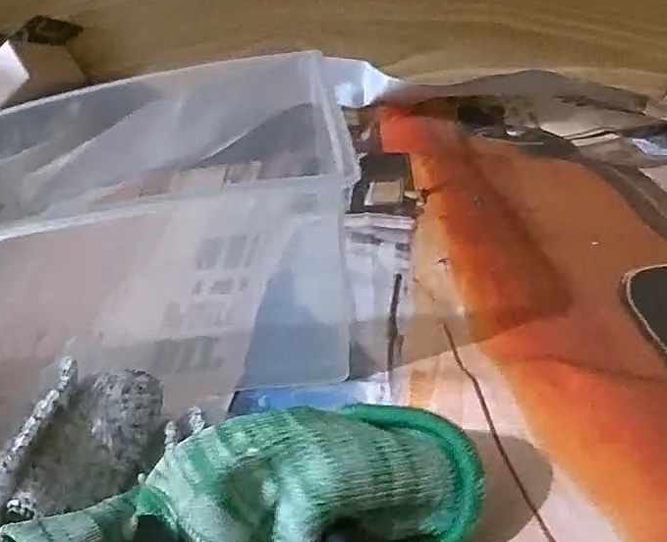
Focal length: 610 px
**Question:** which is nearer, point (93, 298) or point (62, 58)
**Answer:** That's point (93, 298).

**Question:** Of point (86, 489) and point (252, 76), is the latter farther from the camera?
**Answer:** Yes

**Question:** Okay, point (603, 287) versus point (278, 395): which one's closer to the camera?
**Answer:** Point (278, 395) sits closer.

**Question:** What's the z-distance of point (1, 156) from the camera (meters)?
**Answer:** Roughly 0.304 m from the viewpoint.

**Question:** Estimate how far point (252, 76) lies from point (62, 58) in the physical scene. Report lengths in meters.
**Answer:** They're about 0.184 m apart.

